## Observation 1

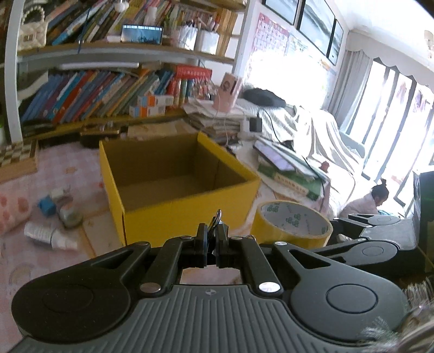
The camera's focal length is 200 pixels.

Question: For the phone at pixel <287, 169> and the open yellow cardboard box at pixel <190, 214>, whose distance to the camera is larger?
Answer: I think the phone.

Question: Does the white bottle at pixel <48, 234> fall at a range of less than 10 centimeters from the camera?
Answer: No.

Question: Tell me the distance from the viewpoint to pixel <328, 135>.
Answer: Pixel <328, 135> sits about 230 centimeters away.

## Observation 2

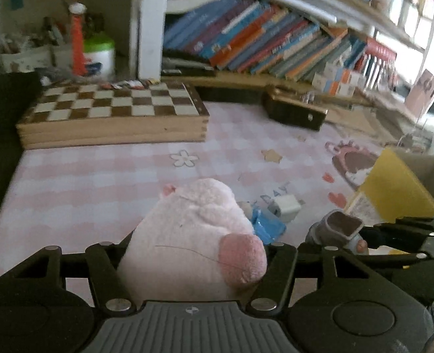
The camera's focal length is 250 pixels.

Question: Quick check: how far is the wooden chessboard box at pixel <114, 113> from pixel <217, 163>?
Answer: Roughly 16 centimeters.

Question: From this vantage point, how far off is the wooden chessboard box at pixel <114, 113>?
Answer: About 31 centimeters from the camera.

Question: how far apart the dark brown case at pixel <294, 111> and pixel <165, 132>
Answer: About 27 centimeters, straight-line.

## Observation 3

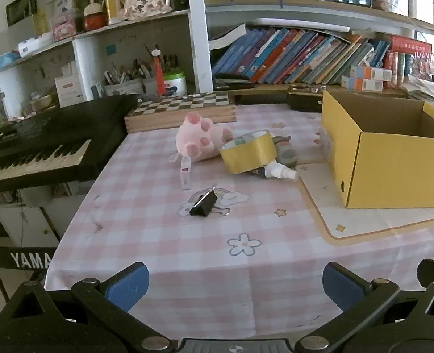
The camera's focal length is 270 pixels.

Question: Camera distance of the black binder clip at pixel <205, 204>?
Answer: 37 centimeters.

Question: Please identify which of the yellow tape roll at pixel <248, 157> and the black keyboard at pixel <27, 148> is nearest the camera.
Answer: The yellow tape roll, by the look of it.

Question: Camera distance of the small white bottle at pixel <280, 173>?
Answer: Roughly 41 centimeters.

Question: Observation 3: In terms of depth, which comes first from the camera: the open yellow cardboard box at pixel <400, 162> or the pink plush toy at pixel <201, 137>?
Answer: The open yellow cardboard box, by the look of it.

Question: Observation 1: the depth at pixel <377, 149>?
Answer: Approximately 284 centimeters.

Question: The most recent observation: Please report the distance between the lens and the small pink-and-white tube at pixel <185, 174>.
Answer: Estimated at 42 centimeters.

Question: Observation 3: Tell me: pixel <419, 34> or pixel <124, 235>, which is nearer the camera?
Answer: Pixel <124, 235>, by the look of it.

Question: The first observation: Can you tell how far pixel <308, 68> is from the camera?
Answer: It's about 190 centimeters away.

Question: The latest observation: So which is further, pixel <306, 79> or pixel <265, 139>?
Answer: Pixel <306, 79> is more distant.

